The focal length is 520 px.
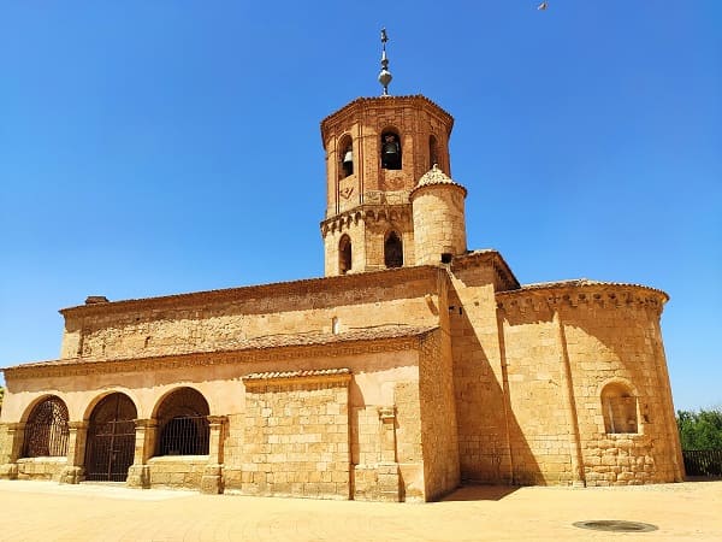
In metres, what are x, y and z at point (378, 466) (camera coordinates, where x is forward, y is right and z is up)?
(11.87, 0.40, -4.46)

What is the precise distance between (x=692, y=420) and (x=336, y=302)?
36.0 m

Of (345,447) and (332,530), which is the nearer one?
(332,530)

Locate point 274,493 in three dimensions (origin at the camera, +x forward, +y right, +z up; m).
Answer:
(12.59, -2.08, -5.37)

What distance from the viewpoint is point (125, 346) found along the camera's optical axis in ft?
63.0

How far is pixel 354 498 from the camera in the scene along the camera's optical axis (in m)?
11.9

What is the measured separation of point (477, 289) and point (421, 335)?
13.9 feet

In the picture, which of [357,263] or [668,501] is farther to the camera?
[357,263]

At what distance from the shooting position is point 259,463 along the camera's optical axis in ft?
42.3

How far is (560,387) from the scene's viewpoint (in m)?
14.7

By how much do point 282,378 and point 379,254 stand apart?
754 centimetres

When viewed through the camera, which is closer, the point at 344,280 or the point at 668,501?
the point at 668,501

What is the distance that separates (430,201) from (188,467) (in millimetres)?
11201

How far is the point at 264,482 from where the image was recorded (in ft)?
41.8

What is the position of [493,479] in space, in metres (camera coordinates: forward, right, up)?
(14.55, 3.72, -5.84)

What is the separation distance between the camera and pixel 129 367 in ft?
52.3

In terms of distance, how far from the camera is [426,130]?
20.8m

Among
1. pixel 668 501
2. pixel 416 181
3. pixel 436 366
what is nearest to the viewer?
pixel 668 501

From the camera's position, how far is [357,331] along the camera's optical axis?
50.3 feet

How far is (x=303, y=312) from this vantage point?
17031mm

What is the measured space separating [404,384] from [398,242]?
8.48 meters

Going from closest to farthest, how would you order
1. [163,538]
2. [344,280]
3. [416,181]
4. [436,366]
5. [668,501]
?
[163,538], [668,501], [436,366], [344,280], [416,181]

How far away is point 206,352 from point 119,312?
6.79 meters
